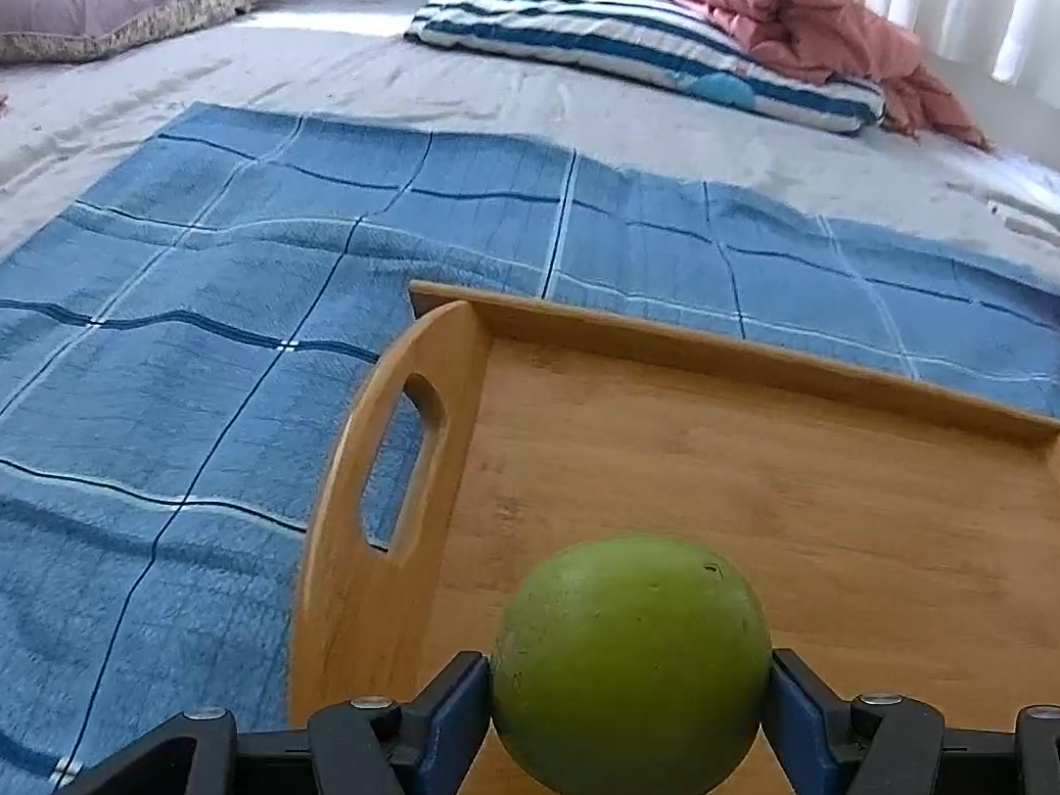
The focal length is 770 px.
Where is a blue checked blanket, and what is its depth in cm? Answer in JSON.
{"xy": [122, 408], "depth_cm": 25.3}
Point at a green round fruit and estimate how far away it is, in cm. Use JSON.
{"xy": [631, 670], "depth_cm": 12.5}
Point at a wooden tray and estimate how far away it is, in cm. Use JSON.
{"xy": [838, 490], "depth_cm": 30.9}
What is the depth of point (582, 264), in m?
0.412
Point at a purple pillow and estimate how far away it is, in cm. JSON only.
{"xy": [91, 6], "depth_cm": 71.4}
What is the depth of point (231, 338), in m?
0.300
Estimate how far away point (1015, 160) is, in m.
1.318
